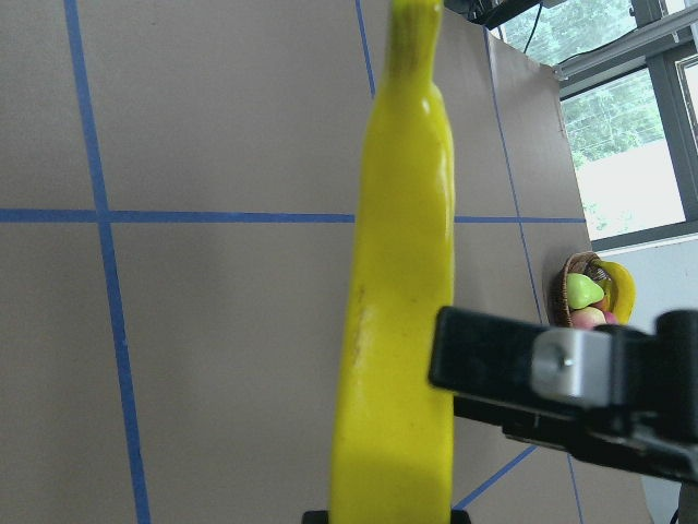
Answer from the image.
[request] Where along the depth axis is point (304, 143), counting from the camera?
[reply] Depth: 59.1cm.
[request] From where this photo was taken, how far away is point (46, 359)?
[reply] Estimated at 36.1cm.
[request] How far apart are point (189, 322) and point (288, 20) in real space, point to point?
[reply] roughly 38.7cm
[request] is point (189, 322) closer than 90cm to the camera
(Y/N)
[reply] Y
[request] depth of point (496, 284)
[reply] I'd say 87.0cm.
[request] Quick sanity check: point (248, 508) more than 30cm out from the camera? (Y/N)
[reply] Y
